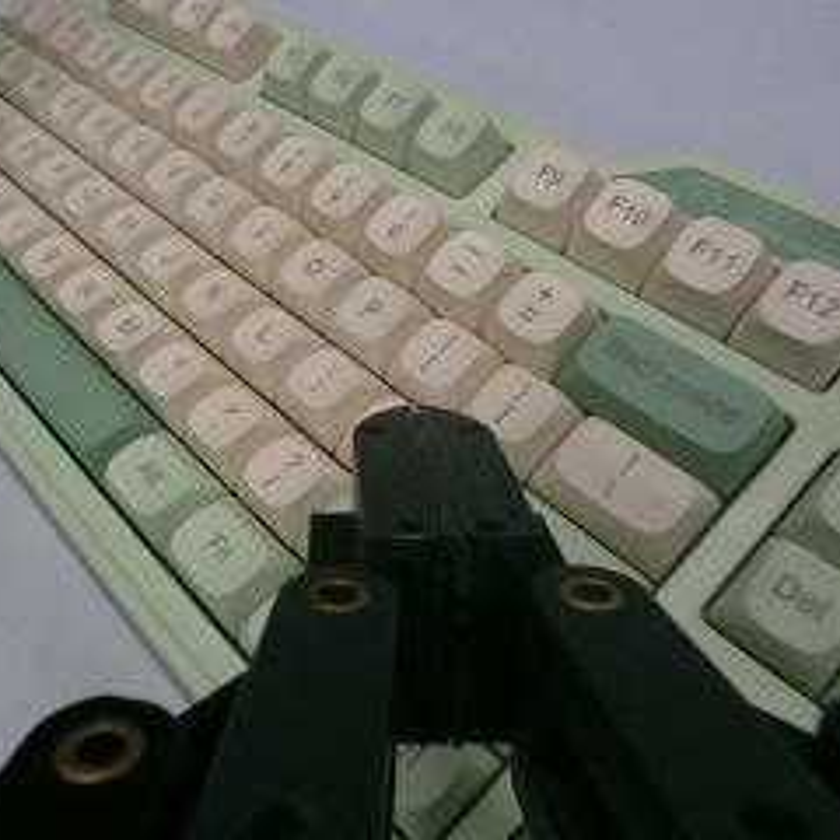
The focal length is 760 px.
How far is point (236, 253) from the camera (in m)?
0.180
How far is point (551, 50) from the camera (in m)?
0.245
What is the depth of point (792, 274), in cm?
13.3
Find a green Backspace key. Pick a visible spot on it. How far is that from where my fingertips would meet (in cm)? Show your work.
Where the fingertips would meet: pixel (408, 464), depth ≈ 11.2 cm
Green Backspace key: pixel (673, 404), depth ≈ 13.0 cm
Forward = object depth - fingertip depth = 13.0 - 11.2 = 1.8 cm
Right of the fingertips ≈ 4.7 cm
Down from the fingertips ≈ -0.9 cm
Straight-line distance = √(forward² + right² + down²) = √(1.8² + 4.7² + (-0.9)²) = 5.1 cm
